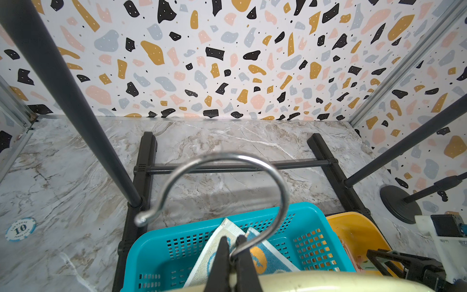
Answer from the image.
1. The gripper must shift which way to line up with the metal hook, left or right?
right
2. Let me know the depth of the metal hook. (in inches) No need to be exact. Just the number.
3
